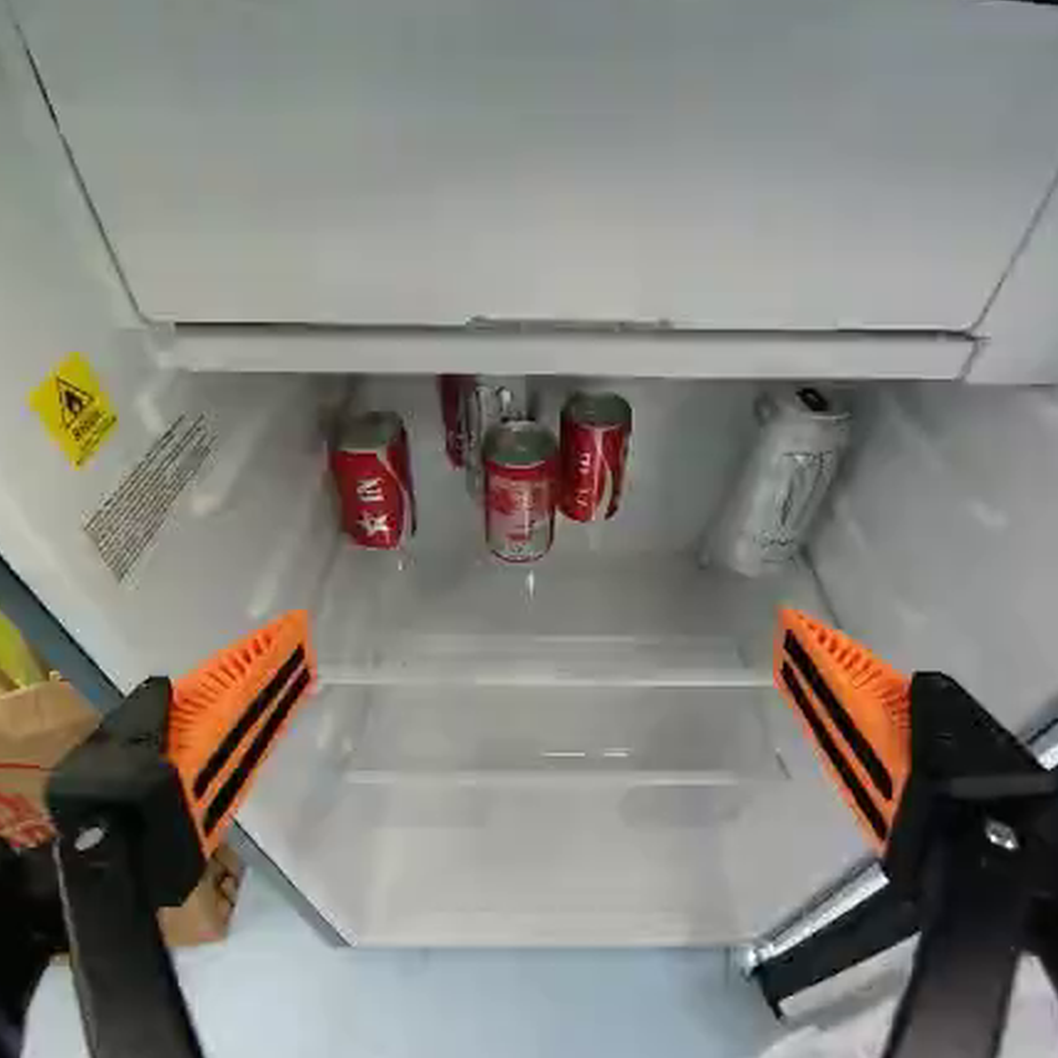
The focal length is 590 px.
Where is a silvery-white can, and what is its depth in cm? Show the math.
Pixel: (786, 479)
Opposite edges: (741, 466), (827, 498)
Size in pixels = sqrt((827 - 741)^2 + (498 - 466)^2) = 92 px
True size ≈ 6.2 cm
Depth = focal length * true size / size in pixels = 590 * 6.2 / 92 = 39.8 cm
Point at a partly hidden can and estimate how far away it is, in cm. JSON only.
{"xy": [459, 417], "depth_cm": 48.6}
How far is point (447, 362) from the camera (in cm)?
24.8
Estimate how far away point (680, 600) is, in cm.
63.5
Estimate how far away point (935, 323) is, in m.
0.24
